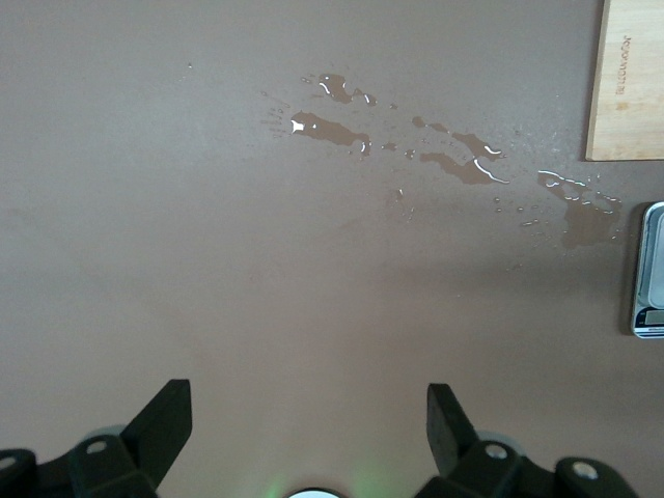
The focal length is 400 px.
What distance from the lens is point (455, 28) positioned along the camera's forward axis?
20.69 inches

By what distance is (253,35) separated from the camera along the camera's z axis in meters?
0.534

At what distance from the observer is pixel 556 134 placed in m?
0.552

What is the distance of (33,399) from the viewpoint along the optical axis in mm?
671

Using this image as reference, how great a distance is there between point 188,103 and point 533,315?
59.5 cm

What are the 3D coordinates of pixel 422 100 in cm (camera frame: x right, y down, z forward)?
(11.9, -20.9, 54.7)

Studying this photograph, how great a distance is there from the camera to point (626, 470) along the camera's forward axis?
669 mm

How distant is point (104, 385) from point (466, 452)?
2.335 ft

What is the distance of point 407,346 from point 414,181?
0.255m

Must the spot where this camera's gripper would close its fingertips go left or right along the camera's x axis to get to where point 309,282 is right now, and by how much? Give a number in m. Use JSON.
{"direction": "left", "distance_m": 0.028}

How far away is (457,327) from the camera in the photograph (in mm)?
621

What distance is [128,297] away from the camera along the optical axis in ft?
2.050

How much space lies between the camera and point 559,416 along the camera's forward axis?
0.650 m

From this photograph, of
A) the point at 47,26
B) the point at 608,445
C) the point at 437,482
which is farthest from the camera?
the point at 608,445

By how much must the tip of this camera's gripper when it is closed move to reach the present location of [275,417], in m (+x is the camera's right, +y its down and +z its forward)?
(-0.089, 0.210, 0.501)

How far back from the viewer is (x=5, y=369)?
0.659 m

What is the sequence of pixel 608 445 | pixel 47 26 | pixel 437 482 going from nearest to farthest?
pixel 437 482, pixel 47 26, pixel 608 445

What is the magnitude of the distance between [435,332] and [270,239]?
0.954 feet

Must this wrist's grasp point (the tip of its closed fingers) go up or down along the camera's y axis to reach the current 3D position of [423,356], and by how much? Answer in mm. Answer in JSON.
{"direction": "down", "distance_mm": 100}

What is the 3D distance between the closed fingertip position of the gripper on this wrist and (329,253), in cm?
44.0

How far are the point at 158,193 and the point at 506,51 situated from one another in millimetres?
523

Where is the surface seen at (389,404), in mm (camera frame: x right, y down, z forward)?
(88, 246, 654)

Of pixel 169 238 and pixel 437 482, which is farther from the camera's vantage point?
pixel 169 238

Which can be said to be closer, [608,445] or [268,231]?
[268,231]

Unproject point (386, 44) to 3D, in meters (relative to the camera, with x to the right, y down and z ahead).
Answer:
(0.068, -0.279, 0.532)

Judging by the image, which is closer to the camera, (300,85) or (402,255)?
(300,85)

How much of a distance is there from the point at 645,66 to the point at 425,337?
46.8 centimetres
